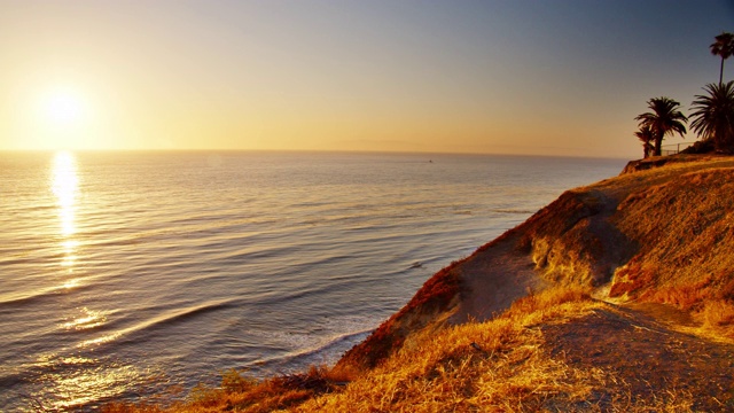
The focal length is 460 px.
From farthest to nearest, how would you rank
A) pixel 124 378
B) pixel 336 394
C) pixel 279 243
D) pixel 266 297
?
pixel 279 243 → pixel 266 297 → pixel 124 378 → pixel 336 394

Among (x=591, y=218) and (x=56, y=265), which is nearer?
(x=591, y=218)

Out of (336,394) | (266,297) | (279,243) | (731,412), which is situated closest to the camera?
(731,412)

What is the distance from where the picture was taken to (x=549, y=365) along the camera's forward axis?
29.0ft

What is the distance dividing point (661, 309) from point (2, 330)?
26.2 meters

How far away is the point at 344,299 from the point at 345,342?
18.9 ft

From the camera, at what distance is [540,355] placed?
30.4 ft

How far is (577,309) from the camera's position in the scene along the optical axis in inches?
468

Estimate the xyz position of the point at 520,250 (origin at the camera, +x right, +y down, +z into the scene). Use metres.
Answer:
(8.21, 2.37, 24.77)

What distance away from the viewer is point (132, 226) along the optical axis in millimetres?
47031

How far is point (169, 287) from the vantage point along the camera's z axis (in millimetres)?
27688

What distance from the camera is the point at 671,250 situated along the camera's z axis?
1848 cm

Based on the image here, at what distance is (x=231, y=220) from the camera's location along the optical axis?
51.0m

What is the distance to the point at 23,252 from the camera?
3566 cm

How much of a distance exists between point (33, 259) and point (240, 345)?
23.7 meters

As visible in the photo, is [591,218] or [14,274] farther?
[14,274]

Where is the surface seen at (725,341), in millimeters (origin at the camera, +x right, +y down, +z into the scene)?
(7763, 2919, 10008)

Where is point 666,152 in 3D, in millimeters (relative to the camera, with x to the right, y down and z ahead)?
(37243, -6765, 57375)

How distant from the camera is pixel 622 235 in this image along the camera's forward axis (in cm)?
2159

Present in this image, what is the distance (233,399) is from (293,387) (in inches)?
61.8

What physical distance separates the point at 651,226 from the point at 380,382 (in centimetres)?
1712

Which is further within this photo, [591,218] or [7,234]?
[7,234]

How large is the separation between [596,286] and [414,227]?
29.3 meters
